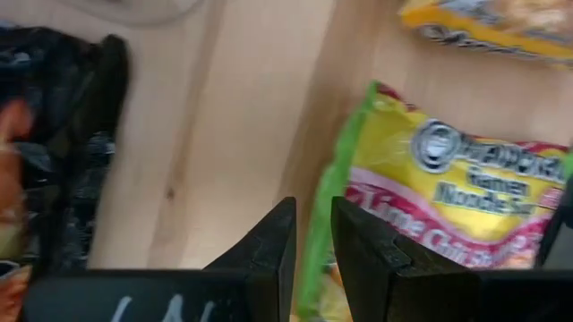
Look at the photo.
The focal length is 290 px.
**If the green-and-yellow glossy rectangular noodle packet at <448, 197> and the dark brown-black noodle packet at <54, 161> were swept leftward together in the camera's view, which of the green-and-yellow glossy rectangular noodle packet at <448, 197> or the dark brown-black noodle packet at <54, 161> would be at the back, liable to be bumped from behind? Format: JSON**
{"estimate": "the green-and-yellow glossy rectangular noodle packet"}

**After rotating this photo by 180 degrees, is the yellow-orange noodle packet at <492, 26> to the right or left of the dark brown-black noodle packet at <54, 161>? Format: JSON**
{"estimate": "left"}

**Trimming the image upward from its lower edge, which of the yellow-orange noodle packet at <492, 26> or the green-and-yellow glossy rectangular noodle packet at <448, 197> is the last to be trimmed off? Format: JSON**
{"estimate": "the yellow-orange noodle packet"}

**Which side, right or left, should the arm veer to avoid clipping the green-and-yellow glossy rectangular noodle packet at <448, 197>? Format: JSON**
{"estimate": "left"}

